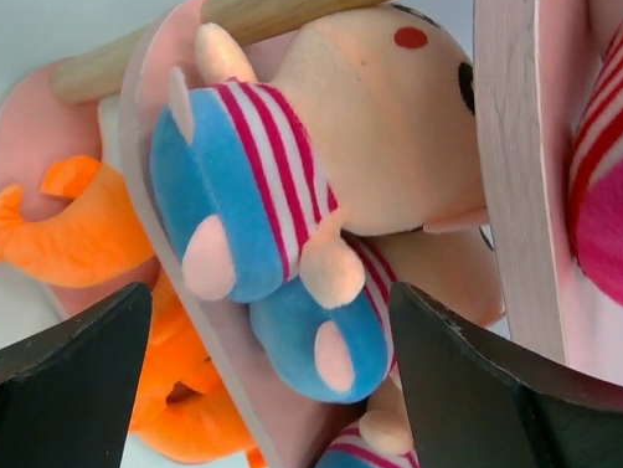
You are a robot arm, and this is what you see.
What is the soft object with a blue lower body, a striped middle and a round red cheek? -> a plush doll
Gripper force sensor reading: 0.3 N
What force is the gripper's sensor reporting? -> 0.3 N
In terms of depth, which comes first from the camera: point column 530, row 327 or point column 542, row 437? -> point column 542, row 437
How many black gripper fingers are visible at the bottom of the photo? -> two
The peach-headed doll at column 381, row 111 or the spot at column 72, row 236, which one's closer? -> The peach-headed doll is closer to the camera.
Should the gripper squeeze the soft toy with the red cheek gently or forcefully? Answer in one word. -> gently
